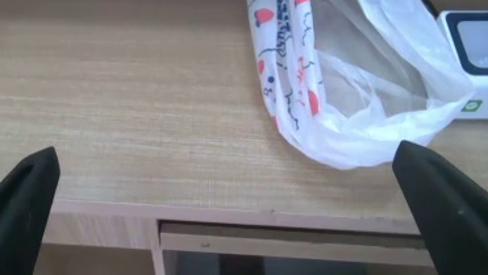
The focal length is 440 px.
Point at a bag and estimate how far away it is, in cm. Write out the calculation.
Position in the image: (366, 86)
Edge pixels: (263, 95), (422, 3)
Apparent span = √((422 − 263)² + (95 − 3)²) = 184 px
Physical span ≈ 20.1 cm
Depth = focal length × physical span ÷ apparent span = 440 × 20.1 ÷ 184 = 48.1 cm
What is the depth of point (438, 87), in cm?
40.9
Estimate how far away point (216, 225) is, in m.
0.465
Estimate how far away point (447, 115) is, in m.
0.359
